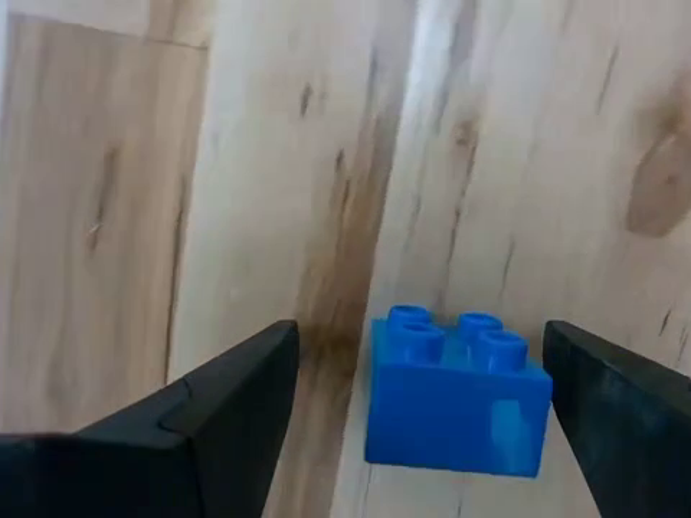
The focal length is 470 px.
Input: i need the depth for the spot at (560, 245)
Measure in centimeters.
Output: ~10.0 centimeters
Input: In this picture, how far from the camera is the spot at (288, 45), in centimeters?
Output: ~9.8 centimeters
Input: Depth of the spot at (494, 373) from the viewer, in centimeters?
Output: ~7.5 centimeters
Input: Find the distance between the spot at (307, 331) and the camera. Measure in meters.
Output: ~0.105 meters
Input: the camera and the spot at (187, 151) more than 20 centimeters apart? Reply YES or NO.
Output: NO
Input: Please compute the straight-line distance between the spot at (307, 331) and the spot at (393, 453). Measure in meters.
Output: ~0.036 meters
